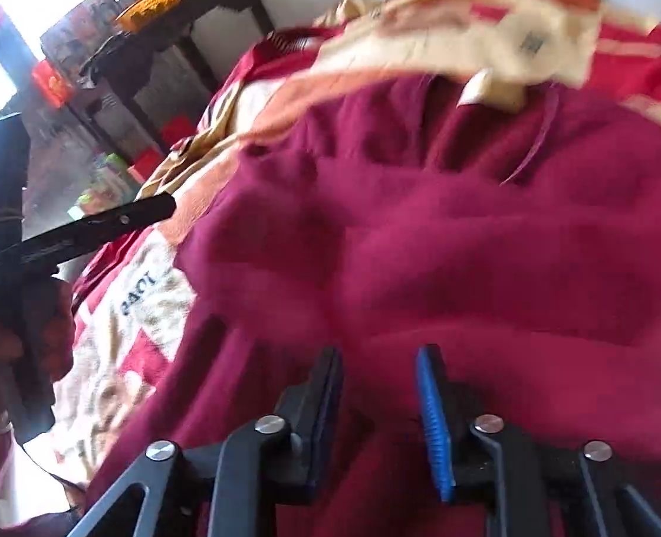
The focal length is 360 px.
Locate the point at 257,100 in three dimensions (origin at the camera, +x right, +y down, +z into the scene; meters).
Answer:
(-0.093, -0.200, 0.399)

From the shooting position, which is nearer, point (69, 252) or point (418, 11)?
point (69, 252)

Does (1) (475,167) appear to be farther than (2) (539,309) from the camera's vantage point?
Yes

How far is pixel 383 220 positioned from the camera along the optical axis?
0.663 ft

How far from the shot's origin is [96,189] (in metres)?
1.66

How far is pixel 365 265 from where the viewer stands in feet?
0.61

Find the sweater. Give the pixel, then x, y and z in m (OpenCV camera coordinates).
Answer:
(499, 250), at (0.072, -0.008, 0.143)

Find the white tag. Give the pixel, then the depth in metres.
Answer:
[478, 94], 0.189 metres

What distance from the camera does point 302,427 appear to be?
0.08m

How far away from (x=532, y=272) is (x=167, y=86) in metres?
2.49

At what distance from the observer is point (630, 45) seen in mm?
204

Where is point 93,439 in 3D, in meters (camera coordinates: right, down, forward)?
(-0.226, 0.156, 0.257)

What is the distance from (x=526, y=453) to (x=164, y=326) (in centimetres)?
29.4

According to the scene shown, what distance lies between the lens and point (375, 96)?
0.793ft

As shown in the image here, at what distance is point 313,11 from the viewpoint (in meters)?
1.32

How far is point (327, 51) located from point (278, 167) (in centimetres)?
23.6

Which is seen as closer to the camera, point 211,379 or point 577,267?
point 577,267

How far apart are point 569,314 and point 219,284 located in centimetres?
18.8

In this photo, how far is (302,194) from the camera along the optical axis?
242 mm
